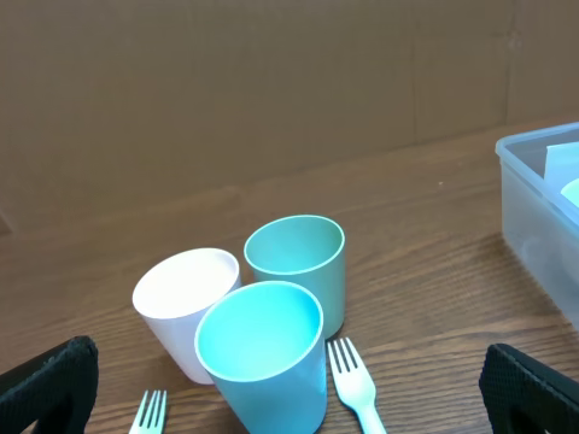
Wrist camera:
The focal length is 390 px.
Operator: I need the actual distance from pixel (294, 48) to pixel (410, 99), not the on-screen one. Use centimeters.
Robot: 19 cm.
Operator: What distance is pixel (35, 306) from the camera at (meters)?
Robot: 0.44 m.
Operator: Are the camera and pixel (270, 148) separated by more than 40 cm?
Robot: Yes.
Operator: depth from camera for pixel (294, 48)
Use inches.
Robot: 21 in.
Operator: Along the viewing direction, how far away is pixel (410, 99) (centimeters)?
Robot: 58 cm.
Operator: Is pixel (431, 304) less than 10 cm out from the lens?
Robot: No.
